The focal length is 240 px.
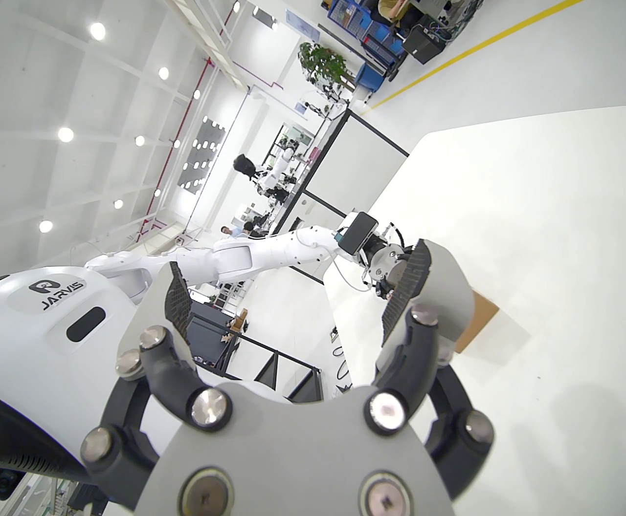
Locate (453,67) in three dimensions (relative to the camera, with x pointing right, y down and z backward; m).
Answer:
(1.480, -1.794, -2.213)

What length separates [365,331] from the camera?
517 millimetres

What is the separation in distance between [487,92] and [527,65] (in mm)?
274

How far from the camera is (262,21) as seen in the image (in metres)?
4.78

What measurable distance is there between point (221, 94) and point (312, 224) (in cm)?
566.6

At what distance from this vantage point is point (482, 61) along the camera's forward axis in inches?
69.96

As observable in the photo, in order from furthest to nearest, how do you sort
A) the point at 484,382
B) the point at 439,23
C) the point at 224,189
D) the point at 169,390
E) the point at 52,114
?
the point at 224,189
the point at 52,114
the point at 439,23
the point at 484,382
the point at 169,390

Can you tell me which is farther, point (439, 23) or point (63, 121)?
point (63, 121)

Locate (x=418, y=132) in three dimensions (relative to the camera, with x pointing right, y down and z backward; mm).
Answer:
(1061, -1078, -2160)

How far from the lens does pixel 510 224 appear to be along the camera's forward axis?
33.9cm

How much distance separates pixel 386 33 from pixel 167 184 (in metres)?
5.15

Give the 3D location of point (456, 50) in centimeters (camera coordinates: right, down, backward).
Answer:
(158.0, -204.3, -228.1)

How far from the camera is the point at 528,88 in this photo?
3.942 feet

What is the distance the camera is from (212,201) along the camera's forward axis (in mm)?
5575

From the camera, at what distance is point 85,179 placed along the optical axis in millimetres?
3748

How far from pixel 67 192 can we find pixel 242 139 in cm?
338.0

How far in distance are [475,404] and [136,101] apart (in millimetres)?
5470

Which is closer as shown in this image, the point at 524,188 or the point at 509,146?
the point at 524,188

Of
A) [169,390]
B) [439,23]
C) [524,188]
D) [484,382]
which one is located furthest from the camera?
[439,23]

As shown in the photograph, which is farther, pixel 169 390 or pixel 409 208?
pixel 409 208

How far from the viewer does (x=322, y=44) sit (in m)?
4.14

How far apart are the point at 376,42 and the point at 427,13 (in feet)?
4.07

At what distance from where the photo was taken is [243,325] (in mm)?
4174
